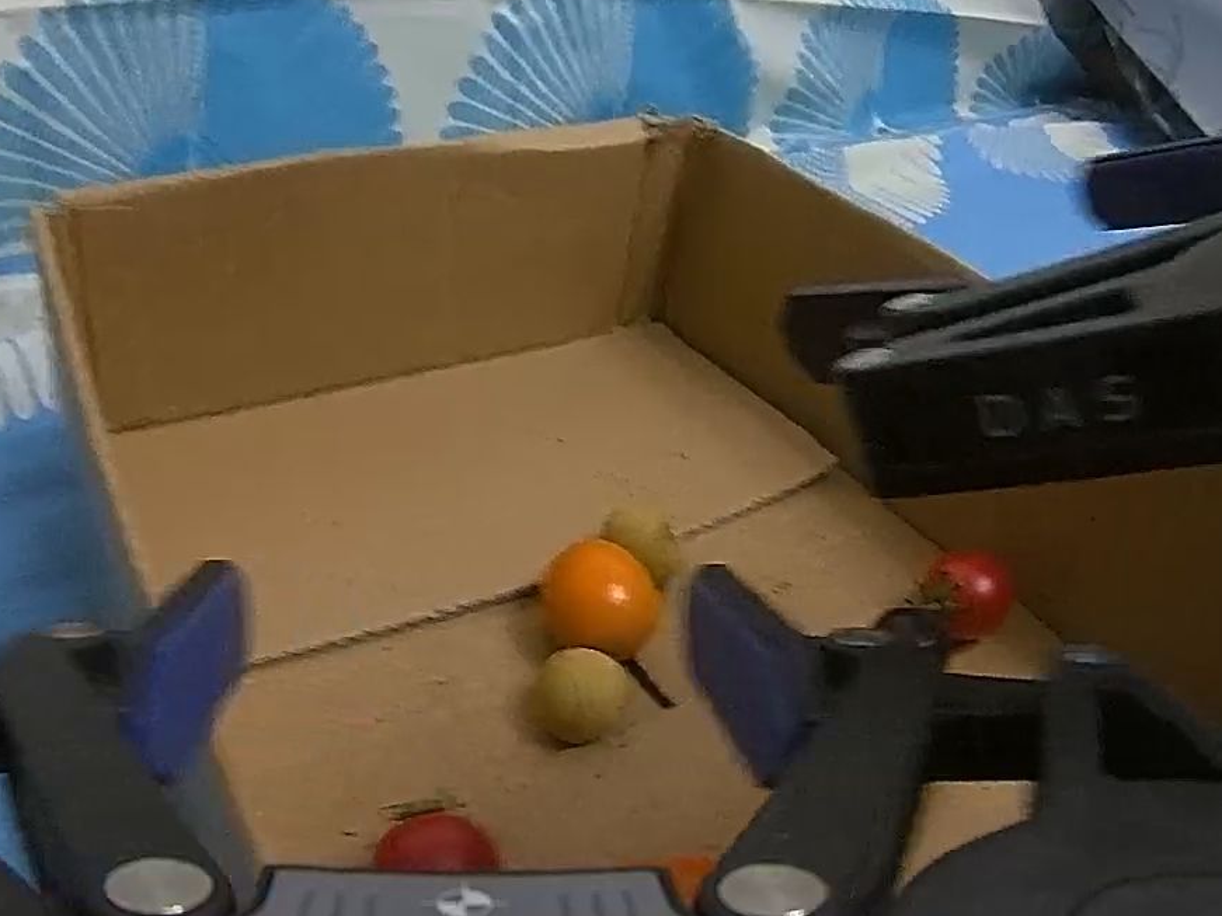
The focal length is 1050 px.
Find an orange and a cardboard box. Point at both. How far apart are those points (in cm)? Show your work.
Orange: at (598, 594), depth ≈ 31.0 cm
Cardboard box: at (364, 378), depth ≈ 43.9 cm
Difference across the image ≈ 10.3 cm
Depth difference = 43.9 − 31.0 = 12.9 cm
Total distance = √(difference across the image² + depth difference²) = √(10.3² + 12.9²) = 16.5 cm
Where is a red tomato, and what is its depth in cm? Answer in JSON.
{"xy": [434, 840], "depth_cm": 22.6}
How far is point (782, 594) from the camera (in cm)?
34.5
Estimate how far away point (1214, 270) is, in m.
0.12
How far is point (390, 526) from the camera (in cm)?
36.5
